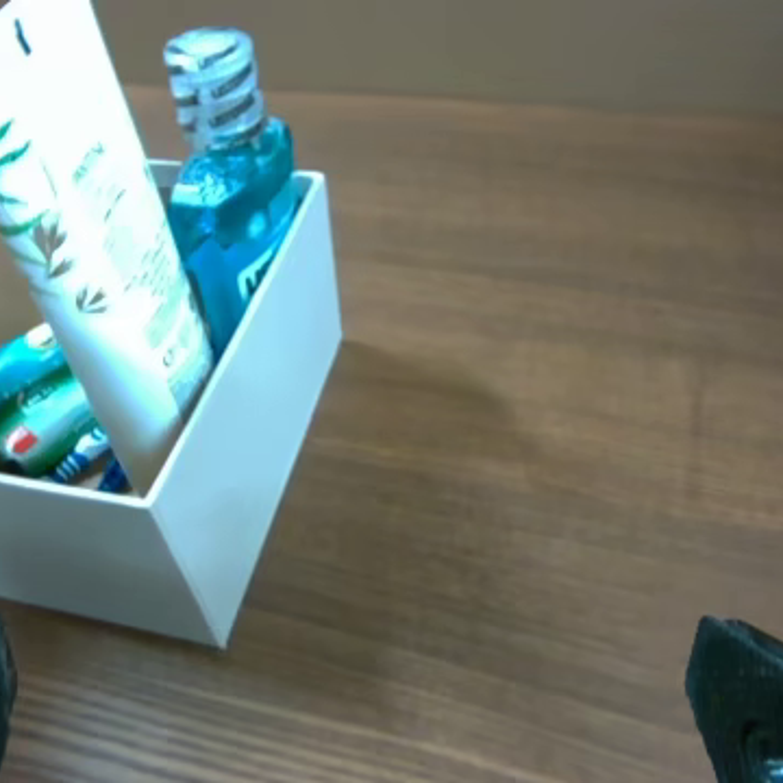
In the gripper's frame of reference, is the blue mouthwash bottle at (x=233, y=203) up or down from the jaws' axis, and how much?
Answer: up by 0.025m
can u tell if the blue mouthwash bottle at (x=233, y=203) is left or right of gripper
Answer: left
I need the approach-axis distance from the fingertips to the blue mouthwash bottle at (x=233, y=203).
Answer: 0.193m
